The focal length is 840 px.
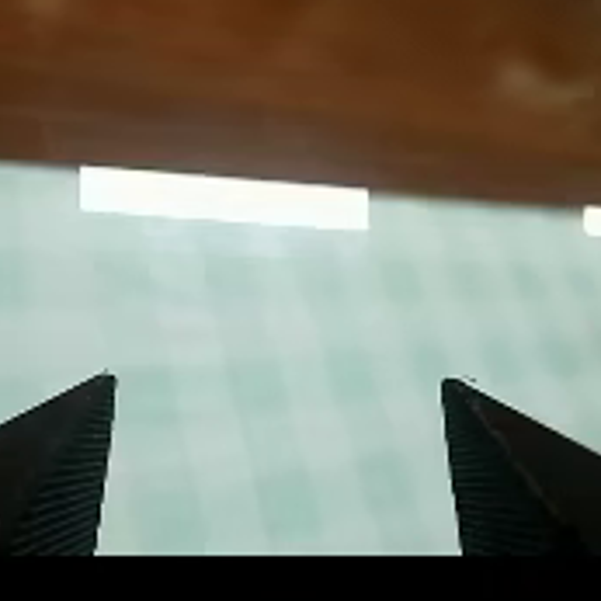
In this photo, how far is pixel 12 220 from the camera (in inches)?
18.93

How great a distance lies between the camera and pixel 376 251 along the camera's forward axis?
644 millimetres

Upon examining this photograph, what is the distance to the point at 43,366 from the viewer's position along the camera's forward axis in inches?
17.71

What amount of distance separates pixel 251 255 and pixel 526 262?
0.29 metres

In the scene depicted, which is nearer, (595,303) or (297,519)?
(297,519)

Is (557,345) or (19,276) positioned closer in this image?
(19,276)

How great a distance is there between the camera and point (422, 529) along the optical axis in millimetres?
538

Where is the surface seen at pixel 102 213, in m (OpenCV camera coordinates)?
(-0.124, -0.054, 0.519)

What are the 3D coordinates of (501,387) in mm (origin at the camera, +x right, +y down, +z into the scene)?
(155, 67, 646)

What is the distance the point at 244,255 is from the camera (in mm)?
568

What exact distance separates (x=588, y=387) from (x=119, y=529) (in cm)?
43.4

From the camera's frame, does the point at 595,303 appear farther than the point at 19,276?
Yes

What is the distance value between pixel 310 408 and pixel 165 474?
0.12m

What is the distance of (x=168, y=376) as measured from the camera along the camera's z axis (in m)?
0.49

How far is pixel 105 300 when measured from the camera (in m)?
0.49

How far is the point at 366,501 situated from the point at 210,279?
0.564ft

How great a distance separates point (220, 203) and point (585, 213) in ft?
1.43

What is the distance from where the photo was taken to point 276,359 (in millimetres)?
539

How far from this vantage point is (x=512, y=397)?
64.7 cm

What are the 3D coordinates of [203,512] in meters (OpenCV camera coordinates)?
(-0.053, 0.116, 0.461)

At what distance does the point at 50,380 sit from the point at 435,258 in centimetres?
34.4
